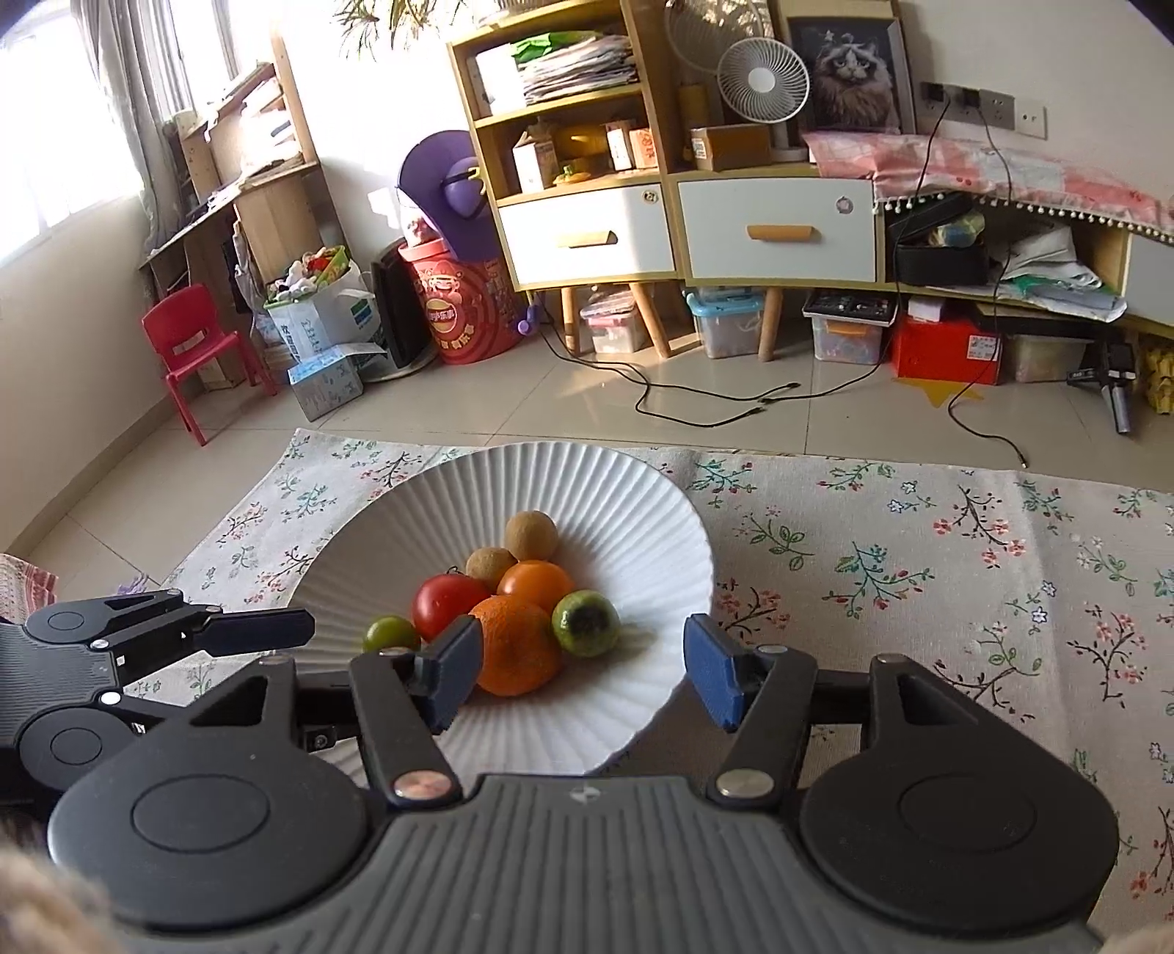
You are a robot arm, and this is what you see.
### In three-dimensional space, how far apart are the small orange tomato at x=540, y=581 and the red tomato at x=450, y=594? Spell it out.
Four centimetres.

